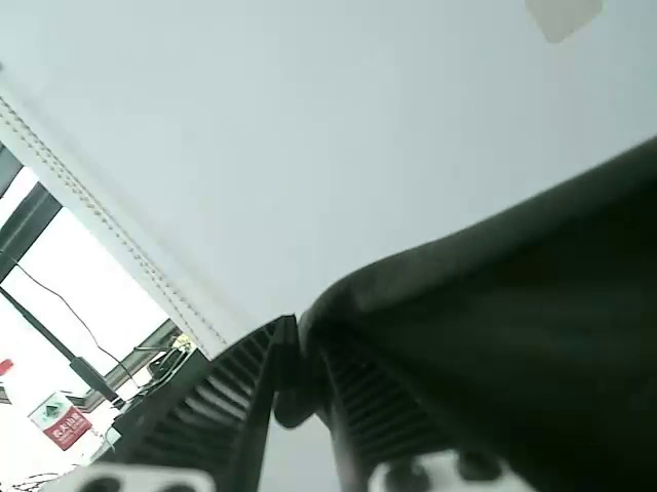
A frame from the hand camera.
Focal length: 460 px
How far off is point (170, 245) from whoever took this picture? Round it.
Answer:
73 cm
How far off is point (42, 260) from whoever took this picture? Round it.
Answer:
127 cm
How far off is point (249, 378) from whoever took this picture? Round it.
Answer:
10 cm
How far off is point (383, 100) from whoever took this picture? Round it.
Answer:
68 cm
